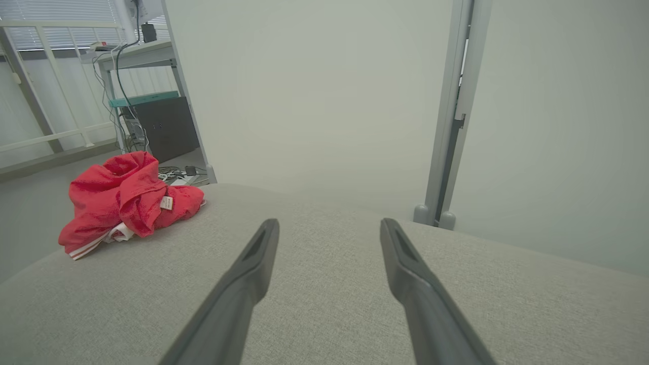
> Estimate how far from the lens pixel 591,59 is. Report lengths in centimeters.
43.2 centimeters
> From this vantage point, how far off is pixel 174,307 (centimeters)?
29.7 centimeters
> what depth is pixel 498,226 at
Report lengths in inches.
25.8 inches
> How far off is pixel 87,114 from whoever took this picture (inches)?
106.9 inches
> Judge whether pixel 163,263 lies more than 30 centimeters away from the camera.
Yes
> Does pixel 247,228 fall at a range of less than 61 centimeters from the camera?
Yes
